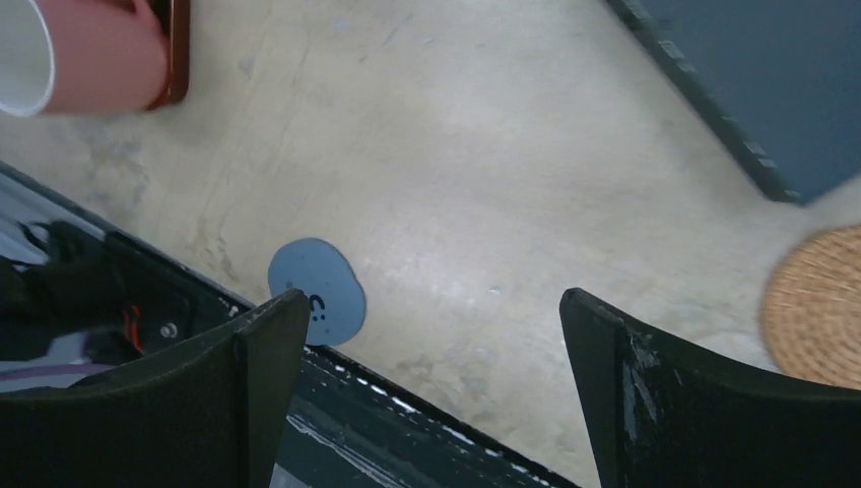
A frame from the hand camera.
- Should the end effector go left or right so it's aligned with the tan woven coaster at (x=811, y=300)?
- Right
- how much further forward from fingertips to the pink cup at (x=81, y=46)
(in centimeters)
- Approximately 19 cm
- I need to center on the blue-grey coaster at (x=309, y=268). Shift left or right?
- Left
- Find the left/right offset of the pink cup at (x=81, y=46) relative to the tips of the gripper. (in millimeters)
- 223 mm to the left
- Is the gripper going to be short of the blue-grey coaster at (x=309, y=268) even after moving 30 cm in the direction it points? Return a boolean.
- False
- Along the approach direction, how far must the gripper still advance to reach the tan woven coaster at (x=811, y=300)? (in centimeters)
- Approximately 4 cm
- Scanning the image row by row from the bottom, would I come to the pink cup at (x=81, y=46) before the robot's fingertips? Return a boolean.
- False
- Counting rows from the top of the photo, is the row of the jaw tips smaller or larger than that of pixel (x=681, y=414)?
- Smaller
